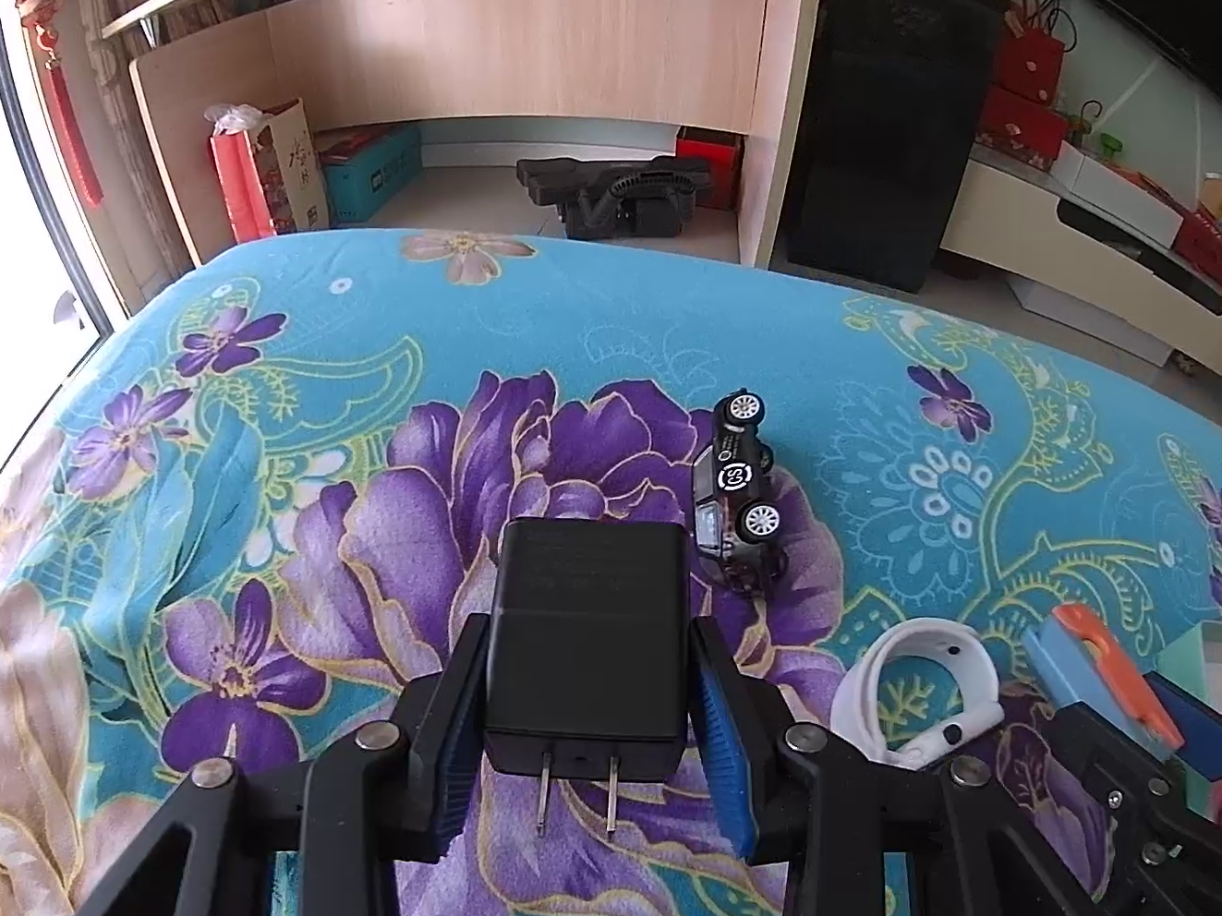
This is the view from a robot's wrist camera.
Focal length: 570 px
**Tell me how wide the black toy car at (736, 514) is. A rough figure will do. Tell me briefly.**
roughly 25 mm

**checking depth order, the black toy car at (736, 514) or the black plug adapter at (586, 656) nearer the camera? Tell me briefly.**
Should be the black plug adapter.

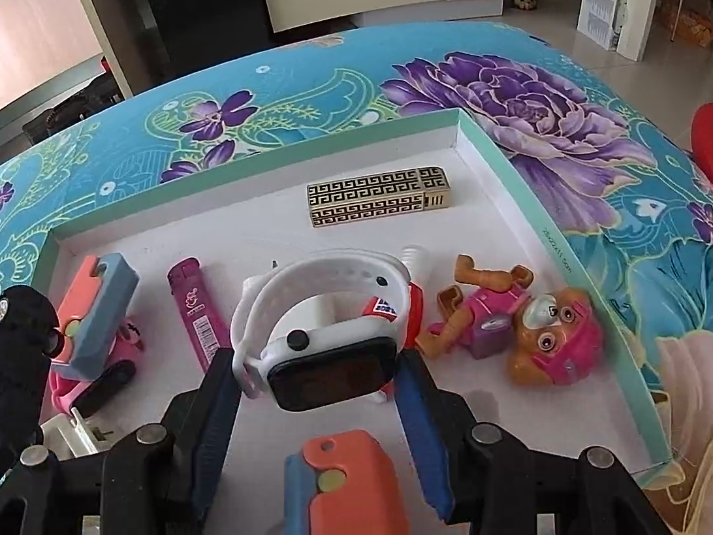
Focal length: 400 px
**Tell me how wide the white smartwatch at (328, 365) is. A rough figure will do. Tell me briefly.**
roughly 52 mm

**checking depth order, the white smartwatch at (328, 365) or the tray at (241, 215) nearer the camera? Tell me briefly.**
Should be the white smartwatch.

